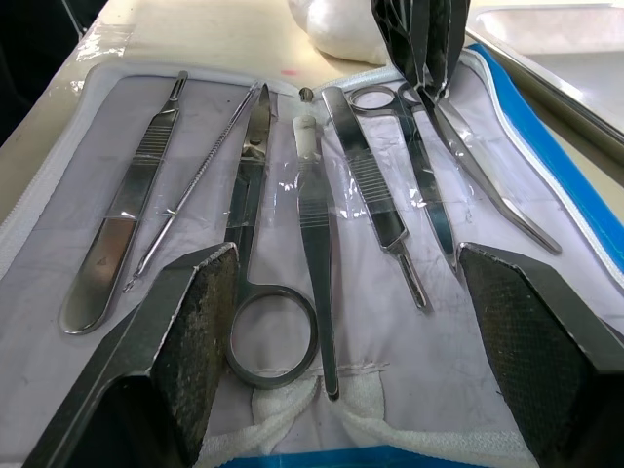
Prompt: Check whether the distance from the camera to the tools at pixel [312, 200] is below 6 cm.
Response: No.

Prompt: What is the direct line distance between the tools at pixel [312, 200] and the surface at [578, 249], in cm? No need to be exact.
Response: 8

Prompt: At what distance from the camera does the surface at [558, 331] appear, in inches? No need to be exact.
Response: 2

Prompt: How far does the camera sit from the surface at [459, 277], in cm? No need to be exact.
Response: 10

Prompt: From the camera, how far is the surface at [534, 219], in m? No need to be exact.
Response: 0.11

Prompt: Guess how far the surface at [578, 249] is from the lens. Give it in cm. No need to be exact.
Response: 10

